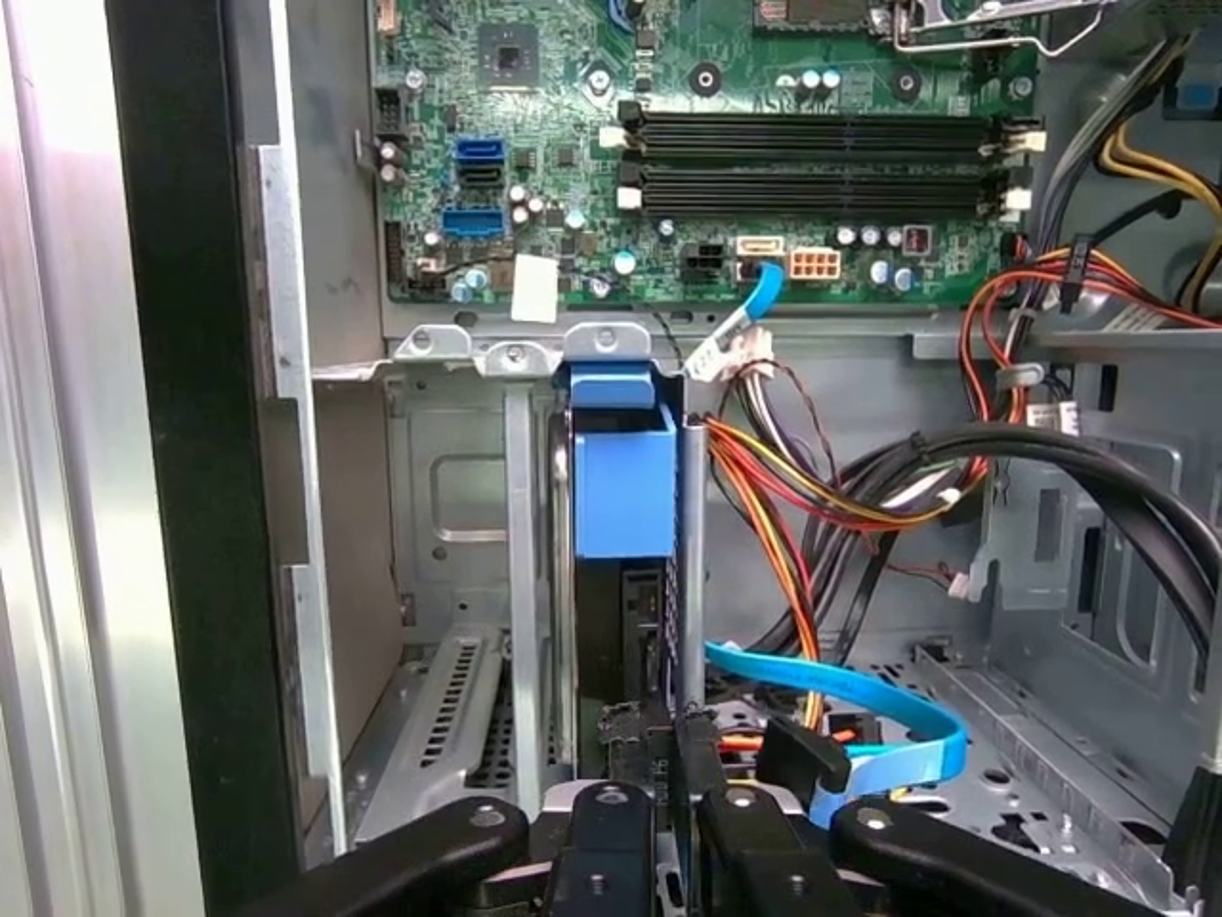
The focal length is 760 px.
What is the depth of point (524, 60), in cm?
27.4
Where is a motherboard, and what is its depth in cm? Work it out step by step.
Pixel: (655, 148)
Endpoints: (373, 154), (1026, 154)
Span in the image = 1026 - 373 = 653 px
Real span ~ 23.9 cm
Distance from the camera = focal length * real span / span in the image = 760 * 23.9 / 653 = 27.8 cm
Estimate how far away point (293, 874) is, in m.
0.149
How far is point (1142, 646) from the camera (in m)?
0.284
